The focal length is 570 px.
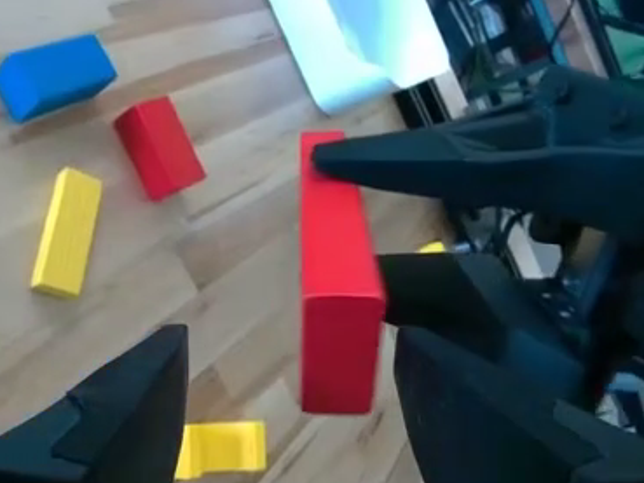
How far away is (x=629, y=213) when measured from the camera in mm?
163

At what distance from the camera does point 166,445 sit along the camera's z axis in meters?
0.08

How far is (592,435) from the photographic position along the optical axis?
0.232 ft

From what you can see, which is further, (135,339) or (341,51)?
(341,51)

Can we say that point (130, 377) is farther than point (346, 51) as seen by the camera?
No

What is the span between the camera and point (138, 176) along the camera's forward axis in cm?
37.0

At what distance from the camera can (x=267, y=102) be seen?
0.49m

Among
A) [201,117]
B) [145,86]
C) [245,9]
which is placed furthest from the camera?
[245,9]

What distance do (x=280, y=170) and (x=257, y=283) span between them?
0.353ft

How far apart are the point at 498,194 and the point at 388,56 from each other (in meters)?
0.50

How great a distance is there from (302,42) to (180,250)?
0.25 m

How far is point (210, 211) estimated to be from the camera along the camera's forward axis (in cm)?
41.2

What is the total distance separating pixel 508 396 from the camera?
8.0cm

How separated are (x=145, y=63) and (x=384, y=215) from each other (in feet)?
0.95

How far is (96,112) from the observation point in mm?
356

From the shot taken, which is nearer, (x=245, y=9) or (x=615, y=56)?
(x=245, y=9)

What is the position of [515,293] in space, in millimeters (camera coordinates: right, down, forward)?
(60, 17, 187)

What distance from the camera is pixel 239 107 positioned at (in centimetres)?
46.5

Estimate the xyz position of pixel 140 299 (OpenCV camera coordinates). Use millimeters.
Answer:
(-116, 37, 348)

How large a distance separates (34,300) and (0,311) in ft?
0.06

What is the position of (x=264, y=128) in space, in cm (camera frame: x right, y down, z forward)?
(-5.0, -9.6, 48.2)

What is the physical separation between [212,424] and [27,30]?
27.1cm

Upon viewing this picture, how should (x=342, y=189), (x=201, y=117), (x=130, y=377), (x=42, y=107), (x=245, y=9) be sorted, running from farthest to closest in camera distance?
(x=245, y=9) → (x=201, y=117) → (x=42, y=107) → (x=342, y=189) → (x=130, y=377)
